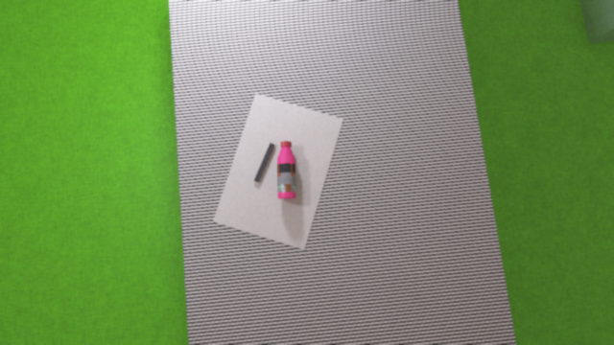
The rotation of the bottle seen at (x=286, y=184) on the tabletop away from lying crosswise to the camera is 89 degrees.
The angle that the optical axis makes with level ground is 82 degrees.
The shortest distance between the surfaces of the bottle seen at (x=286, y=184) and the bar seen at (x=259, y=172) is 21 millimeters.
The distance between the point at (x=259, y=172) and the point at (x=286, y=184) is 95 millimeters.
